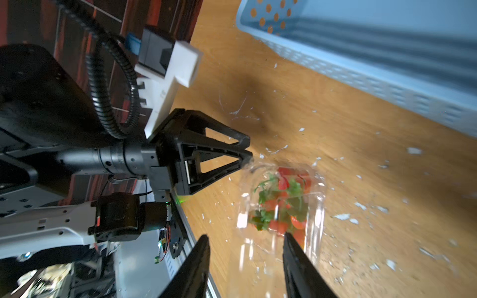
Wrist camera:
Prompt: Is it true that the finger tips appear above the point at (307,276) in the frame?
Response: yes

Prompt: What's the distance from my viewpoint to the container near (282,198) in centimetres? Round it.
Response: ~19 cm

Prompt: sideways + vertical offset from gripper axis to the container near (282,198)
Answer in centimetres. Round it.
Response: right by 5 cm; down by 4 cm

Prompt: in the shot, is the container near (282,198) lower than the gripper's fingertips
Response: no

